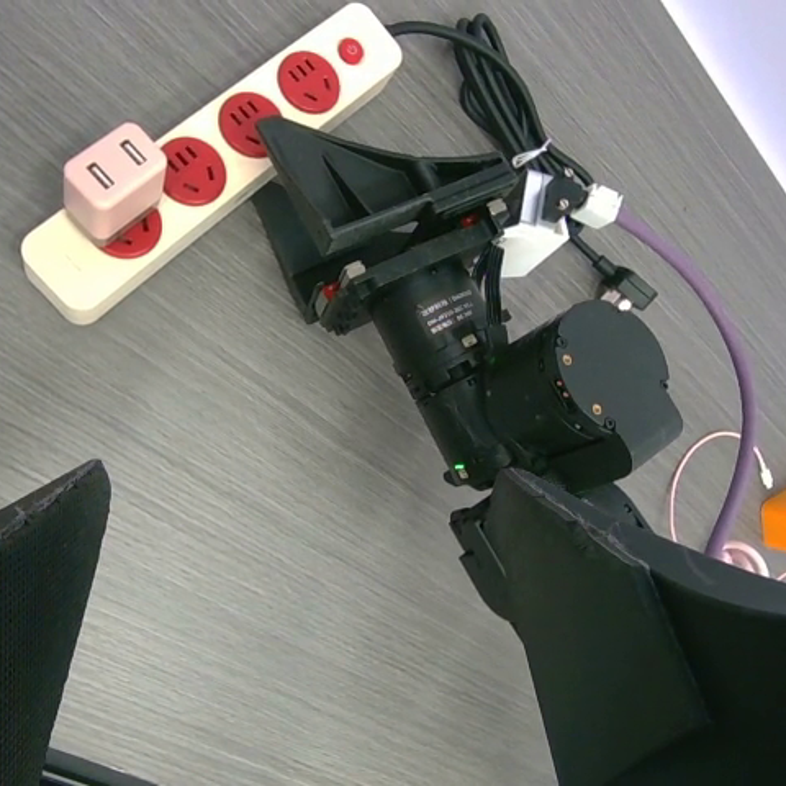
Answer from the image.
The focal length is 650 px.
**Question:** Someone who gets it right says the plug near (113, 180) is on which side of the gripper in the camera view, right or left?
**Answer:** Left

**Question:** From the camera's view, does putting your hand on the left side of the power strip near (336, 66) and pushing move the power strip toward the plug?
**Answer:** No

